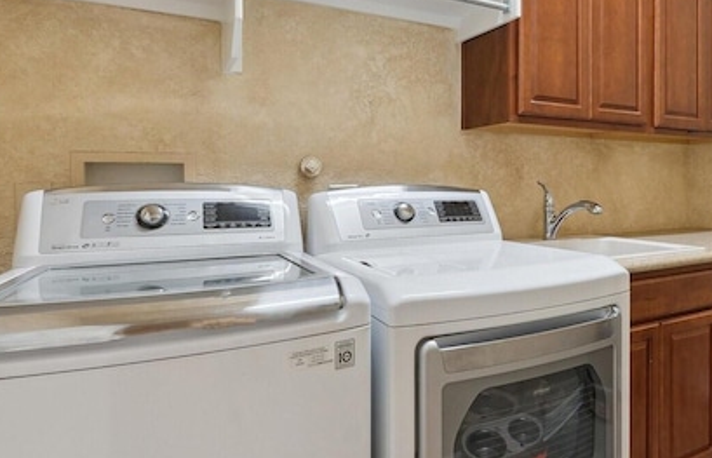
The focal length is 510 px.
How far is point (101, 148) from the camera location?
157 centimetres

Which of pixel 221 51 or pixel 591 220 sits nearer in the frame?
pixel 221 51

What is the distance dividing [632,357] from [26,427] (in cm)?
154

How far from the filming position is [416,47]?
6.31 ft

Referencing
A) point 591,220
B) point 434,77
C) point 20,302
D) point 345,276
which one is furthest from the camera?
point 591,220

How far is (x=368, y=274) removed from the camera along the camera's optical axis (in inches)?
44.9

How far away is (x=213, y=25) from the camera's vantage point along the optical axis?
5.40ft

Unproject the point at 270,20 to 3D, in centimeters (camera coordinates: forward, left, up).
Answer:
(171, 28, 71)

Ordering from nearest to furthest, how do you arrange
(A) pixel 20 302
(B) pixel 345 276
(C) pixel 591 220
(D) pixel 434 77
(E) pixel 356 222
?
1. (A) pixel 20 302
2. (B) pixel 345 276
3. (E) pixel 356 222
4. (D) pixel 434 77
5. (C) pixel 591 220

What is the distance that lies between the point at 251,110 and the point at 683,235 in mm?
2008

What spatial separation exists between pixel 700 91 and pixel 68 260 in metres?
2.49

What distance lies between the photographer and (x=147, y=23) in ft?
5.20

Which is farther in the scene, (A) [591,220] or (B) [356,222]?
(A) [591,220]

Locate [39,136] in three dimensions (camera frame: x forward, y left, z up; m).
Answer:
(1.52, 0.86, 0.26)

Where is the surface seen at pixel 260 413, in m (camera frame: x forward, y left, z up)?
(0.92, 0.15, -0.31)

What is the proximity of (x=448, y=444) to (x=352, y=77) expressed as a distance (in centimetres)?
127

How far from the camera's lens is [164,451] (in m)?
0.88

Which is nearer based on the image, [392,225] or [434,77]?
[392,225]

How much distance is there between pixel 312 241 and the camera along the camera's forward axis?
5.22 ft

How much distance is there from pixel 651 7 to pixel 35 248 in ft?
7.61

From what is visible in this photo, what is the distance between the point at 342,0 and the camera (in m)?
1.77

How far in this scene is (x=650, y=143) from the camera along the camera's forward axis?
2.48 m

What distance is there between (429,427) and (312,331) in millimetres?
316
